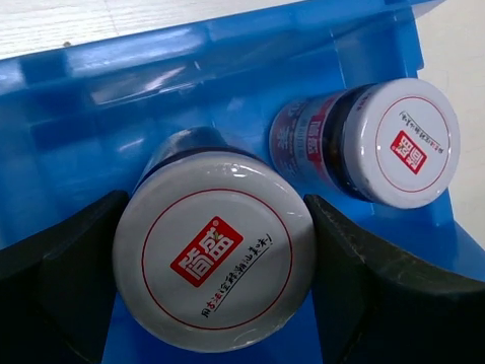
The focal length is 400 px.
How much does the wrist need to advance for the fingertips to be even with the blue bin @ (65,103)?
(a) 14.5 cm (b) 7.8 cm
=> (b)
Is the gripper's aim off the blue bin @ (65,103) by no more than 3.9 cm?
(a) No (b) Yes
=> (a)
